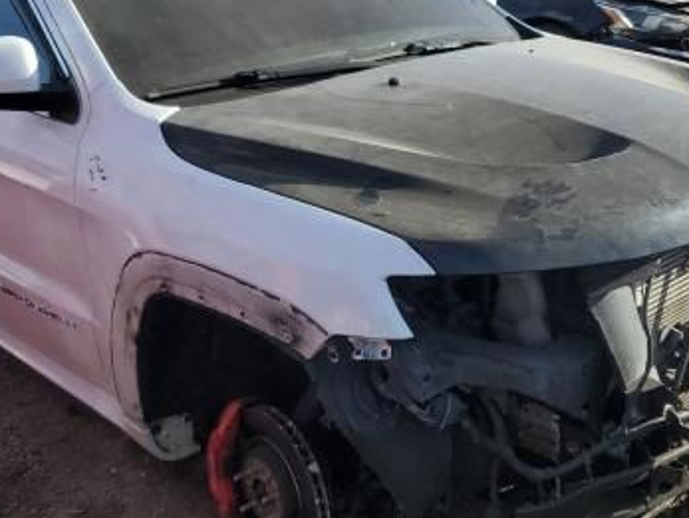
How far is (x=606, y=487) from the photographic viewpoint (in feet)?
7.76

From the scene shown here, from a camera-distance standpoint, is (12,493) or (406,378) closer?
(406,378)

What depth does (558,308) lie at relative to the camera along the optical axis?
2406 millimetres

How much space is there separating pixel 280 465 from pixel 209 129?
3.11 ft

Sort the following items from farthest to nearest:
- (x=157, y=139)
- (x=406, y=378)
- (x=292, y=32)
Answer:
(x=292, y=32) > (x=157, y=139) > (x=406, y=378)

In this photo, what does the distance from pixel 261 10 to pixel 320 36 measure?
0.22 metres

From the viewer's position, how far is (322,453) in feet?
9.08

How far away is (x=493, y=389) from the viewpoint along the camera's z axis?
2.37 metres

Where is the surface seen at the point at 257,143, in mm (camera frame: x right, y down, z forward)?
(-228, -301, 2624)

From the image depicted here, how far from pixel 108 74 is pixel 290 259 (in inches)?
39.2

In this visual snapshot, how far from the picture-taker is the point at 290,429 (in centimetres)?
277

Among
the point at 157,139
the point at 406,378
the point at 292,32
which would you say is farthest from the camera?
the point at 292,32

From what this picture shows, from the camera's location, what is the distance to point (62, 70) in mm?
3026

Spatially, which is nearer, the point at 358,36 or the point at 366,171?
the point at 366,171

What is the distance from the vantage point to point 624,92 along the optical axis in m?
3.01

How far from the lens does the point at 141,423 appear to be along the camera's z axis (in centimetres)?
309

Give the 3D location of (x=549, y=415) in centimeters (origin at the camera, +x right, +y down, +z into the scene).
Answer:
(48, 37, 240)

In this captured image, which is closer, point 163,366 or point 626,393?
point 626,393

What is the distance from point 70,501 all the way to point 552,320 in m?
1.89

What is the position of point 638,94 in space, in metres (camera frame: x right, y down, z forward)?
(0.87, -0.49, 3.00)

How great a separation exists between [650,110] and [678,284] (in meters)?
0.57

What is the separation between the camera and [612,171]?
8.05ft

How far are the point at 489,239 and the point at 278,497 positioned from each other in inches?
43.1
